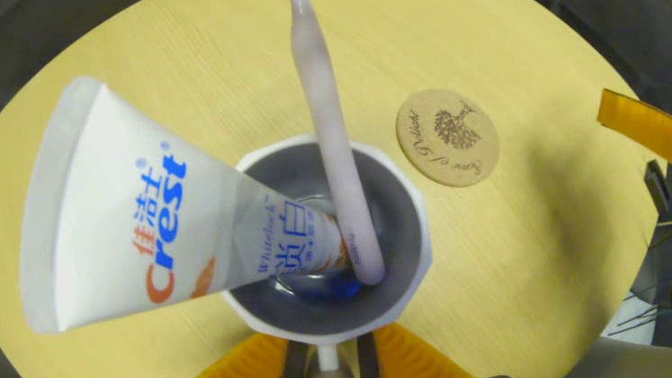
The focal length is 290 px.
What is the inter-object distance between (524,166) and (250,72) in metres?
0.26

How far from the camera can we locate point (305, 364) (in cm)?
9.1

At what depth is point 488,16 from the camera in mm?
268

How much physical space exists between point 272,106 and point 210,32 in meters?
0.14

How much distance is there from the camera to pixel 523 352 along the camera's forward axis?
0.16 m

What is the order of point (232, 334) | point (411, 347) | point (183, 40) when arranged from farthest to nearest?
point (183, 40) > point (232, 334) > point (411, 347)

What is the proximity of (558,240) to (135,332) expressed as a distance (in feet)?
1.20

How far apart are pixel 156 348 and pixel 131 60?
12.83 inches

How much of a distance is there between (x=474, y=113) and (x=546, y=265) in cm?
15.9

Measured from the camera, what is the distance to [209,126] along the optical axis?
8.16 inches

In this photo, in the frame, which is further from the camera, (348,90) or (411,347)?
(348,90)

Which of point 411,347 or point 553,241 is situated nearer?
point 411,347

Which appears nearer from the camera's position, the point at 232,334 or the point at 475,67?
the point at 232,334

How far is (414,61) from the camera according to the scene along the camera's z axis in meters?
0.23

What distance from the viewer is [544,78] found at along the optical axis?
9.50 inches

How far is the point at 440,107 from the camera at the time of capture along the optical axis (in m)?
0.21

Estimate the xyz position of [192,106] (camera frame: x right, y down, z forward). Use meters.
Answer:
(-0.123, -0.081, 0.213)

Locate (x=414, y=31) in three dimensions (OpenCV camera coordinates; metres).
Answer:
(0.081, -0.185, 0.245)

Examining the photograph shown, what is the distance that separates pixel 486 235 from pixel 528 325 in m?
0.10

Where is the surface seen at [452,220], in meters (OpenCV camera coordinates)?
(0.083, 0.025, 0.191)

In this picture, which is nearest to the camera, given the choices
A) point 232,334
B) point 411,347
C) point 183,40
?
point 411,347

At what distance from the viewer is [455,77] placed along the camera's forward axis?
23.0cm

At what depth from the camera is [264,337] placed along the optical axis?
106 millimetres
